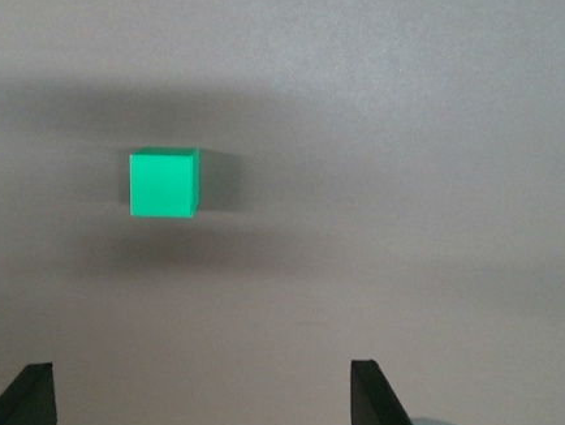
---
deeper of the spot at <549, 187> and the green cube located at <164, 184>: the spot at <549, 187>
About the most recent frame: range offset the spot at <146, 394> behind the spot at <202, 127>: 5 centimetres
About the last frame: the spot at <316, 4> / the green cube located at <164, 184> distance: 14 centimetres
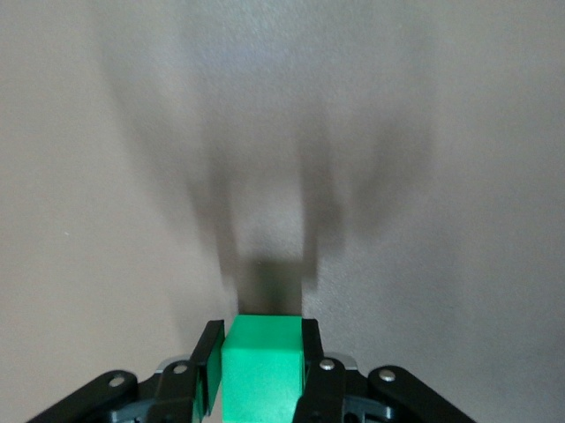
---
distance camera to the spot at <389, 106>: 15 centimetres
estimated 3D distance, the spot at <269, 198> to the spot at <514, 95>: 12 centimetres
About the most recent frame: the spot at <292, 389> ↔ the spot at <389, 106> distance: 13 centimetres
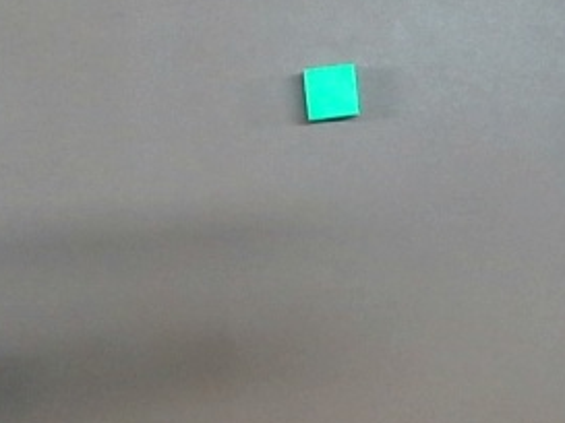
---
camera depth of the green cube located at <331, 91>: 55 centimetres
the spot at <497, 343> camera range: 60 centimetres
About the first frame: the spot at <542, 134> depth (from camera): 32 centimetres
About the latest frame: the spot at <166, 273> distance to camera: 60 centimetres
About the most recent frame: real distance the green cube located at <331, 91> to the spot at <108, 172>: 18 centimetres
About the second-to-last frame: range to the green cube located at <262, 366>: 14 centimetres
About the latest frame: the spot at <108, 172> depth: 60 centimetres
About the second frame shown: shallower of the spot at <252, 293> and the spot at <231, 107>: the spot at <231, 107>
